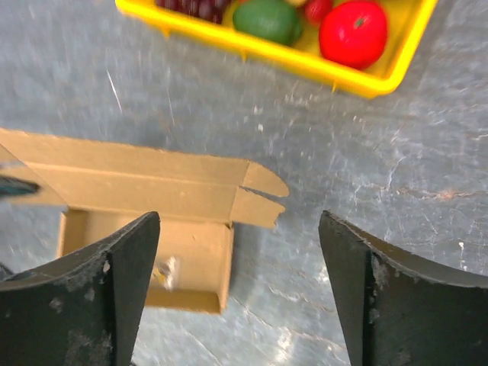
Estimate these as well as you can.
Q1. Assuming grippers parked at each side edge of the image and the closer one picks things up, will the left gripper pick up the red fruit at pixel <353, 32>?
A1. no

Q2. Which direction, left or right, would you tug the box at pixel <410, 20> to get it farther from the middle of the image?
A2. right

